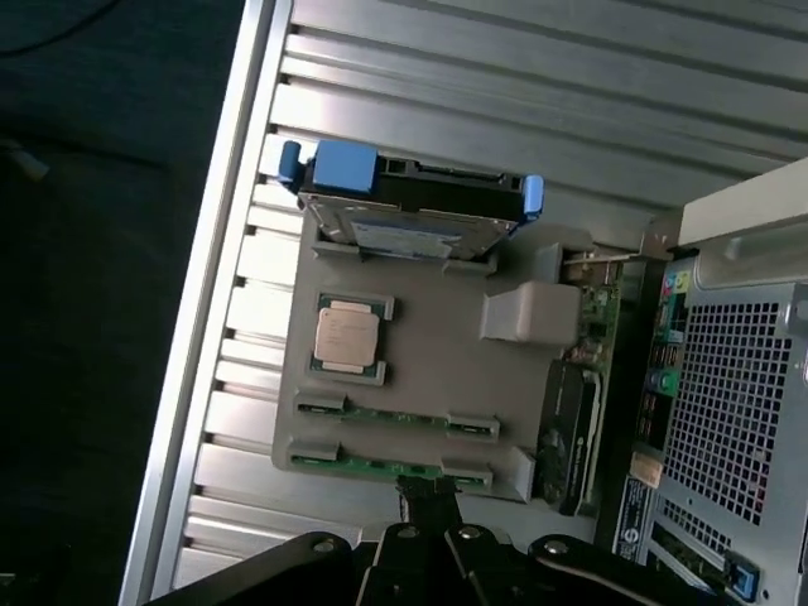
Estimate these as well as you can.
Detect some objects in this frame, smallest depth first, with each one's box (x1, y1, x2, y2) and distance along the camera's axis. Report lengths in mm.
silver computer case: [645, 160, 808, 605], 259 mm
gray plastic tray: [273, 217, 591, 500], 368 mm

